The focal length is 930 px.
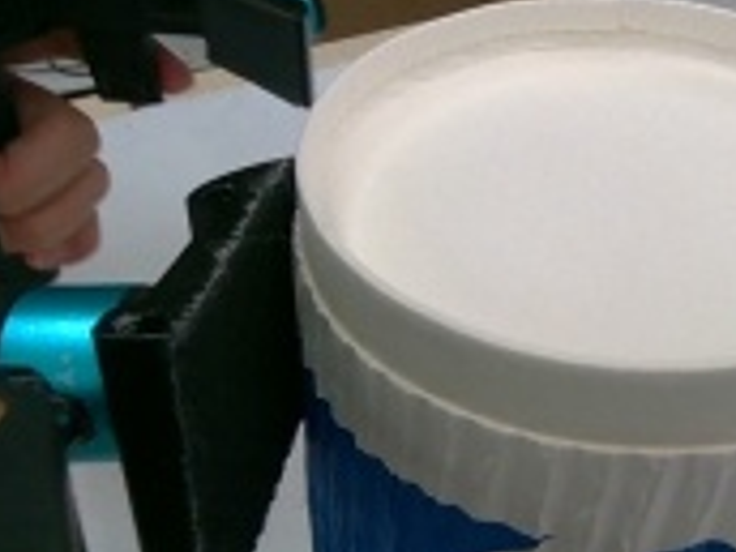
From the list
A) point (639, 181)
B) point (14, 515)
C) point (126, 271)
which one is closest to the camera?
point (14, 515)

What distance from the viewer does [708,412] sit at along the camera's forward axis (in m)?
0.064

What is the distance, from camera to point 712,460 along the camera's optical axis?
66 millimetres

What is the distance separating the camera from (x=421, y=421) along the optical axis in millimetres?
72

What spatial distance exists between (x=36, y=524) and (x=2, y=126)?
23.1cm

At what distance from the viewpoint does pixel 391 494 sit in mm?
79

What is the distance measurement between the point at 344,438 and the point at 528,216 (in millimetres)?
25

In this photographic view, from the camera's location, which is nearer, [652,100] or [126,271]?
[652,100]

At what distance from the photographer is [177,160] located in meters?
0.508

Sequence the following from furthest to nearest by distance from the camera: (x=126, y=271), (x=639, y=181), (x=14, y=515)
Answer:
(x=126, y=271), (x=639, y=181), (x=14, y=515)

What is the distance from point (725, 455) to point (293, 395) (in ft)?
0.148

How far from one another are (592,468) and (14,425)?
4.1cm

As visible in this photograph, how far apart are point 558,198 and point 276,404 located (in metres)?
0.033

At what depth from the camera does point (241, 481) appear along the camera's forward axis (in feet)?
0.284

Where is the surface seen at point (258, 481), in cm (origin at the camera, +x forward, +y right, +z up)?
(9.0, -1.0, -1.9)

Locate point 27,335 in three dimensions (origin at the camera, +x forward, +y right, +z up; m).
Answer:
(0.086, -0.029, -0.005)

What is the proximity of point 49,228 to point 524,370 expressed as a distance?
0.245 meters

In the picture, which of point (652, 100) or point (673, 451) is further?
point (652, 100)

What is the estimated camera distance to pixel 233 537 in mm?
86

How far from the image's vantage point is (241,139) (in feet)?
1.701

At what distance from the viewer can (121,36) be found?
0.249m

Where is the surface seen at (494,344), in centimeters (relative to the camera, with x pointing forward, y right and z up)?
(6.5, 0.9, -0.5)
